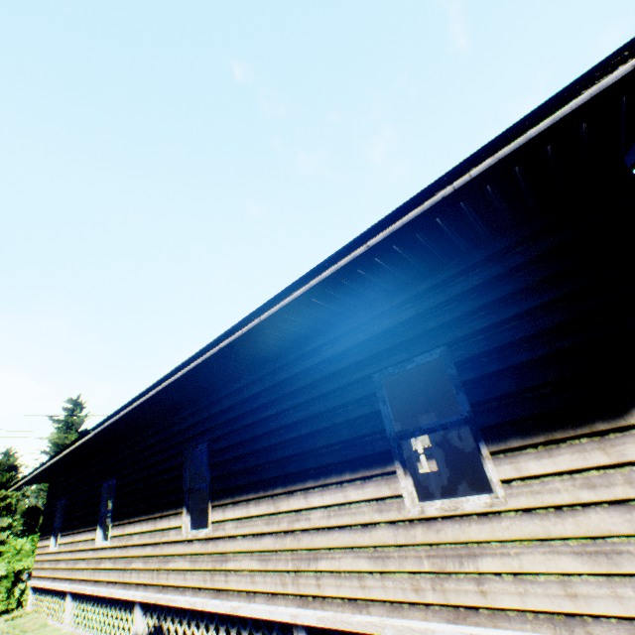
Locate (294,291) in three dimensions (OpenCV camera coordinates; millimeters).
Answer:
(-270, -304, 3674)

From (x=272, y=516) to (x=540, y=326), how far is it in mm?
4389

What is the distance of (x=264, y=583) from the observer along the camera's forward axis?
4.57 meters

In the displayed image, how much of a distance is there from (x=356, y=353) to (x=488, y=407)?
1746 millimetres

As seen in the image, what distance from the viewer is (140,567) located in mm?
7027

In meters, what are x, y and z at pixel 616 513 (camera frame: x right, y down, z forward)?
(2.29, 1.50, 2.43)

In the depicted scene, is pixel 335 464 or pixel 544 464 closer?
pixel 544 464

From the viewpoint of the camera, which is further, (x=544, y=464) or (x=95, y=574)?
(x=95, y=574)

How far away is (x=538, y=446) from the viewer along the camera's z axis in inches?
112

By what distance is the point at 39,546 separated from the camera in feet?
41.8

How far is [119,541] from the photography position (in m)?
8.02

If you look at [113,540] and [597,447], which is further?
[113,540]

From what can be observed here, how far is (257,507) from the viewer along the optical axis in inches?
198

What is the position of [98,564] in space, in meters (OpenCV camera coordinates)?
(-5.88, 6.63, 8.54)

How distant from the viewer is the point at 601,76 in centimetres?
206

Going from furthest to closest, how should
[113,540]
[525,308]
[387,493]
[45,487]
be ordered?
[45,487] → [113,540] → [387,493] → [525,308]

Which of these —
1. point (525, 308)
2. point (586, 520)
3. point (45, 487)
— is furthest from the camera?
point (45, 487)

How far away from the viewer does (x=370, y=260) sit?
10.7 feet

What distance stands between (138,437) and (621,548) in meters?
9.71

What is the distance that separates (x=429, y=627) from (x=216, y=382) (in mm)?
4676

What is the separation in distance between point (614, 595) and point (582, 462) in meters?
0.90

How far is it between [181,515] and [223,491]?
158 centimetres

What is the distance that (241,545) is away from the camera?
5062 millimetres
